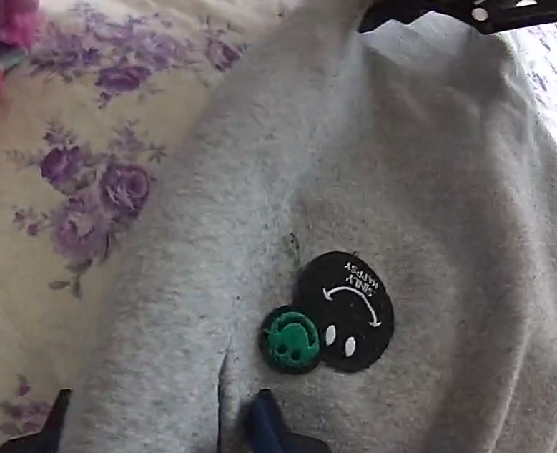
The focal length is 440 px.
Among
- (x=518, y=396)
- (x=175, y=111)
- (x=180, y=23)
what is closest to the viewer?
(x=518, y=396)

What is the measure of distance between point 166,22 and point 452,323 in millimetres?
182

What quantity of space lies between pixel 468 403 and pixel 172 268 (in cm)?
10.1

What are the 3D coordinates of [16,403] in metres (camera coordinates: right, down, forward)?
(-0.075, 0.051, 0.104)

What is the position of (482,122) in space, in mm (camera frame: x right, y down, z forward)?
(96, -50, 185)

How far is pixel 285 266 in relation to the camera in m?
0.14

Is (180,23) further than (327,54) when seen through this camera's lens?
Yes

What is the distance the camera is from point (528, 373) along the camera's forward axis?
5.19 inches

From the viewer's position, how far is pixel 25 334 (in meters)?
0.11

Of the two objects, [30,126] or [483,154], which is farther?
[483,154]

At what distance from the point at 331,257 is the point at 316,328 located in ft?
0.08

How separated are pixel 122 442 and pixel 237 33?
195 millimetres

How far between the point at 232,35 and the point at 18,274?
0.506 feet

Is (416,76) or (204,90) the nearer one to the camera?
(204,90)

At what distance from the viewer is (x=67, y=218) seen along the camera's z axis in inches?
5.14

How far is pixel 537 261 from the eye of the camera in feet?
0.47

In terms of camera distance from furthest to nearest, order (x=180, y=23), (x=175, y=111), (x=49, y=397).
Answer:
1. (x=180, y=23)
2. (x=175, y=111)
3. (x=49, y=397)

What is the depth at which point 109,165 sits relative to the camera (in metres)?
0.14

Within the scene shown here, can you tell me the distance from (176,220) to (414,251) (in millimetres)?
89

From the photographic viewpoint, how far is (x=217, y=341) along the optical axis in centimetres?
10.4

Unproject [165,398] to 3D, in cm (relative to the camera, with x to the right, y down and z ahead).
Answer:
(-2.3, 3.7, 8.7)

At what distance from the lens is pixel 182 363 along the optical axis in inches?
3.65

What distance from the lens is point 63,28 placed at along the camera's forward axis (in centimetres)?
16.5
